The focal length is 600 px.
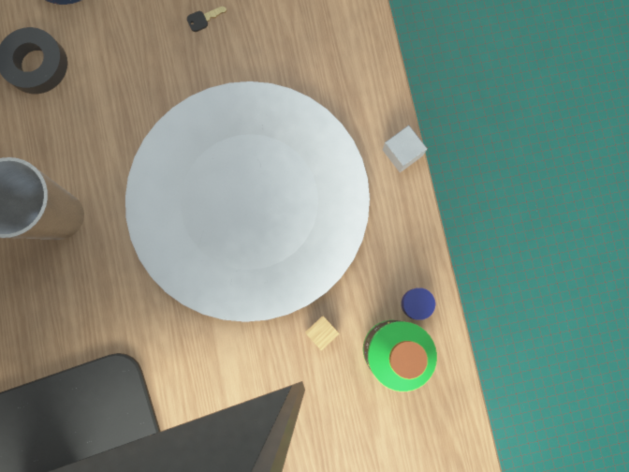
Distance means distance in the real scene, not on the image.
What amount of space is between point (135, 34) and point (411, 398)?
488 mm

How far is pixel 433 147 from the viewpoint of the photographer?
155.4 centimetres

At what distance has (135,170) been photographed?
62.4cm

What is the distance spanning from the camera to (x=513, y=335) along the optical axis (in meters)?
1.491

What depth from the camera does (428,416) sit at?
1.980ft

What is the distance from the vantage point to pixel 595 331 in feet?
4.879

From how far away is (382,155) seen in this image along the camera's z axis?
637 millimetres

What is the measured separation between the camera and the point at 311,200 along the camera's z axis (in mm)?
629

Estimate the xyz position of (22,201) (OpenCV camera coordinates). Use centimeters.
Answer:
(-29.0, -3.4, 60.7)

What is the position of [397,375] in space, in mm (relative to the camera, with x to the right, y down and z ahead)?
(70, 117, 499)

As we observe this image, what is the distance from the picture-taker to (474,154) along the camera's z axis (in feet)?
5.084

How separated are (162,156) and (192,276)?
0.424ft

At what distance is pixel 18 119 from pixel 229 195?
0.793 feet

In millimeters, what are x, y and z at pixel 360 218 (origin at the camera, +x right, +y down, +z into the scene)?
(48, -18, 613)

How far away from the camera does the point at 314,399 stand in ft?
1.995

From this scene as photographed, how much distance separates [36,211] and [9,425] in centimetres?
21.5

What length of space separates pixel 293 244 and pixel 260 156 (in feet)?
0.329

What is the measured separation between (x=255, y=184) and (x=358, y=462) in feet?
0.991
